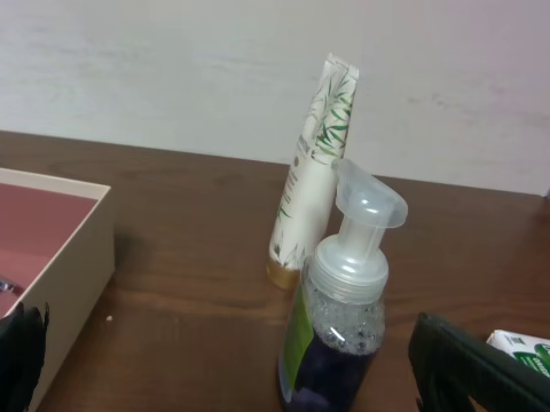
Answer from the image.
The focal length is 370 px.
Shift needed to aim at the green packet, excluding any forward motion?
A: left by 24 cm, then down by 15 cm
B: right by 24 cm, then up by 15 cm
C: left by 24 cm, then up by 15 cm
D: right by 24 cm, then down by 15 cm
D
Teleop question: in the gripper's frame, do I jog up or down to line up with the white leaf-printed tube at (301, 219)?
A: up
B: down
B
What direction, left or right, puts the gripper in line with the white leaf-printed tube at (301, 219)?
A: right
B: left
A
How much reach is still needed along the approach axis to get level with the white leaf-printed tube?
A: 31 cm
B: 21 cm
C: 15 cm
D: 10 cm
B
